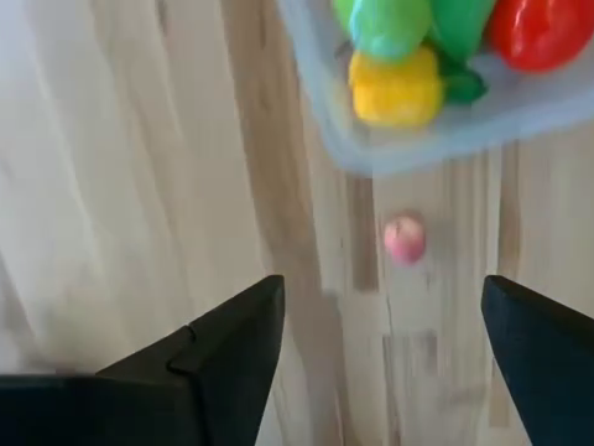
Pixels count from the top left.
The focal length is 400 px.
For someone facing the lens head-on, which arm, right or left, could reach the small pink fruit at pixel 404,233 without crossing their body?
Left
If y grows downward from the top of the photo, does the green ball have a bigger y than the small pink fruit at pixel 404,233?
No
